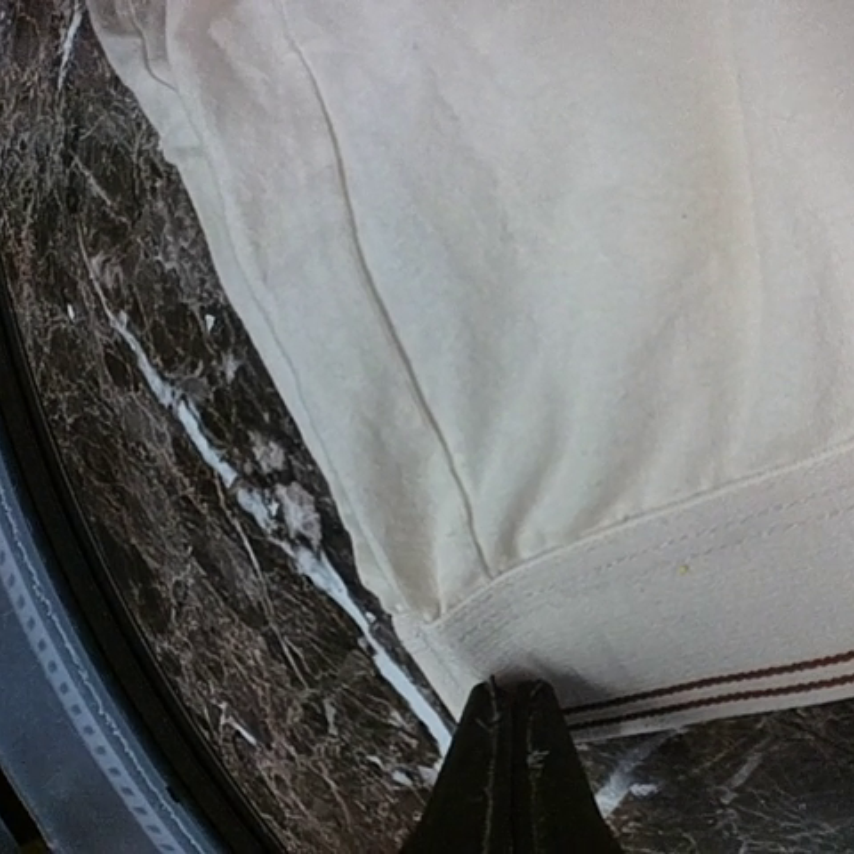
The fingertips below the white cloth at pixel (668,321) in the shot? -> Yes.
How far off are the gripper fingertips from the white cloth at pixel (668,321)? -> The gap is 71 millimetres.
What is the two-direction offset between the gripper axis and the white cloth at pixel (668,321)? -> Move 21 millimetres right and 67 millimetres up.
